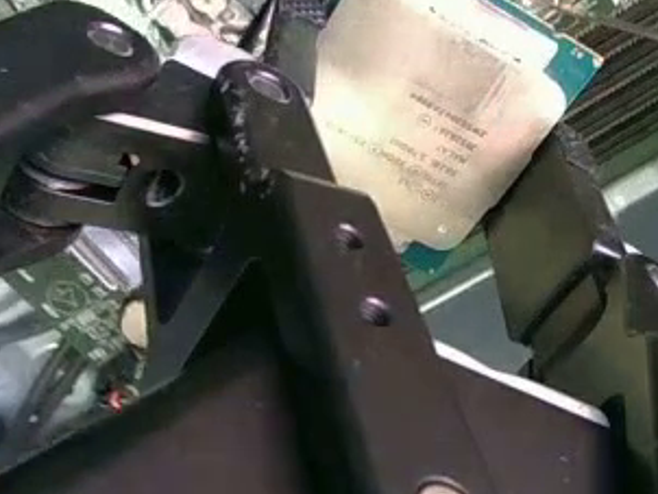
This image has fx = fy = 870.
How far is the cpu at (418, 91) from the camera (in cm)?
15.4
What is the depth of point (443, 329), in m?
0.259
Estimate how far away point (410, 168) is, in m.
0.152
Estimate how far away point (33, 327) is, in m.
0.295
